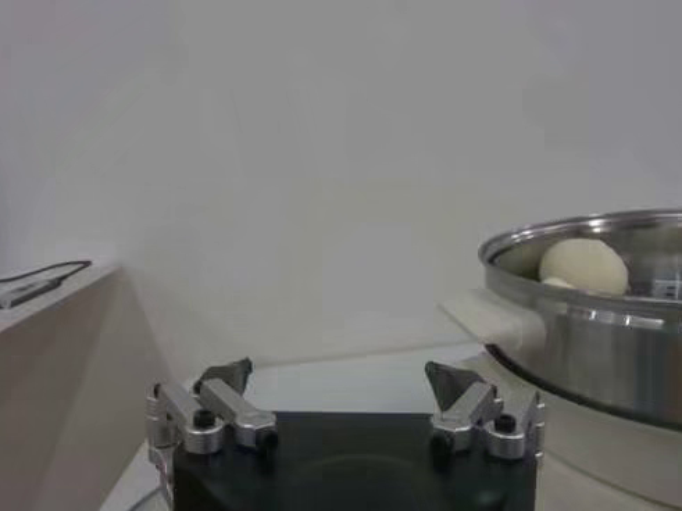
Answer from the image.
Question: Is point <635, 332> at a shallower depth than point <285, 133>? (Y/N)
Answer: Y.

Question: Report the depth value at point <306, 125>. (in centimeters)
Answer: Approx. 66cm.

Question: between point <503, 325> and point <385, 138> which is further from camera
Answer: Point <385, 138>.

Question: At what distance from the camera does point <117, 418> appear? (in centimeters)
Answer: Approx. 75cm.

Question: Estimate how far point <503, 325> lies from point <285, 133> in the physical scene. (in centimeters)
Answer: Approx. 47cm.

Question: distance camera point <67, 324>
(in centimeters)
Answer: Approx. 72cm.

